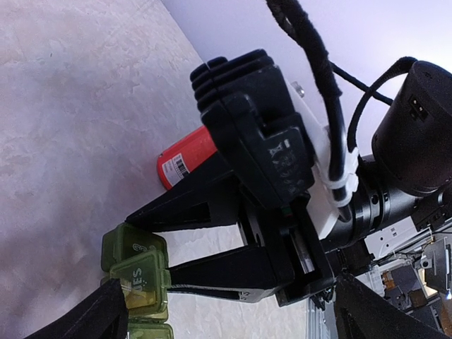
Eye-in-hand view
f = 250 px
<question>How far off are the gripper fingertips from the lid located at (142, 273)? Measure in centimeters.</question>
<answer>4.3 centimeters</answer>
